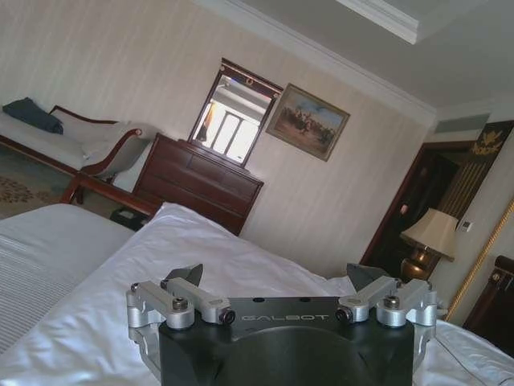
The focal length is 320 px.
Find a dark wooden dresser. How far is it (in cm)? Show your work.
Position in the image: (182, 174)
Edges: (145, 162), (251, 207)
Span in the image = sqrt((251 - 145)^2 + (207 - 162)^2) = 115 px
Actual span: about 109.0 cm
Distance from the camera = focal length * actual span / span in the image = 320 * 109.0 / 115 = 303.3 cm
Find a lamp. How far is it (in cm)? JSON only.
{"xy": [430, 236], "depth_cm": 235.1}
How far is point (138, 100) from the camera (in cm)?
329.5
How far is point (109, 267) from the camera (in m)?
0.857
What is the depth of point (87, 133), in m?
3.193
